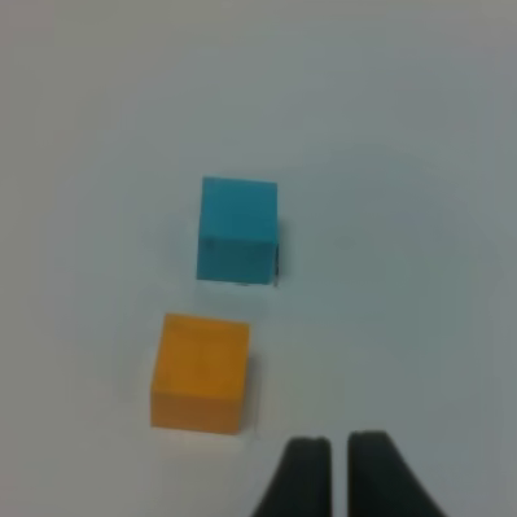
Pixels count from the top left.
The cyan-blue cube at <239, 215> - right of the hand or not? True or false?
false

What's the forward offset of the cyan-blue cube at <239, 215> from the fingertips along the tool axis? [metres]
around 0.284m

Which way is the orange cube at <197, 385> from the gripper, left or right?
left

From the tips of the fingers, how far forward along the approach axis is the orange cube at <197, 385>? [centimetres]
around 20.3cm

